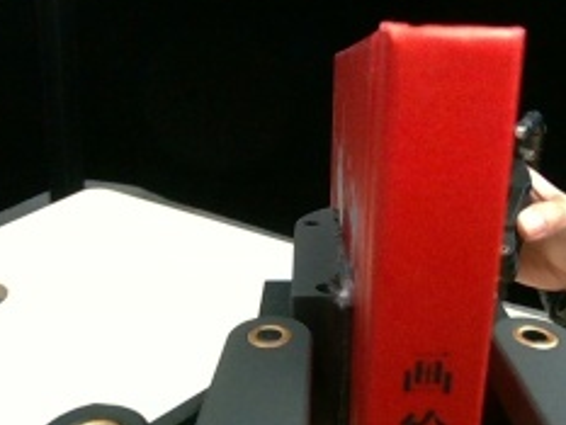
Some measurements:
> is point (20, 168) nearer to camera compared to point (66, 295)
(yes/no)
no
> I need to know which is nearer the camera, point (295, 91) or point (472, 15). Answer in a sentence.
Point (472, 15) is closer.
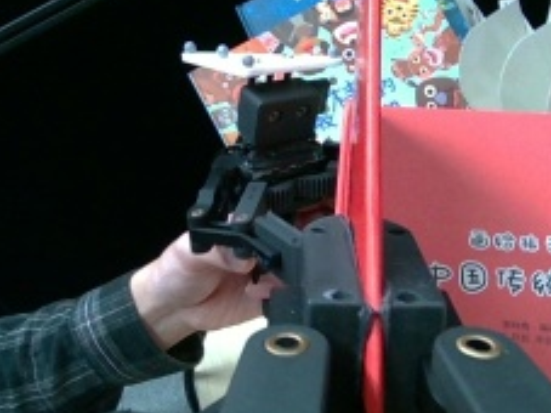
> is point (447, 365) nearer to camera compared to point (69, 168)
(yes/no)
yes
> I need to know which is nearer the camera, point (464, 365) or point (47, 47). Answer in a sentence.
Point (464, 365) is closer.
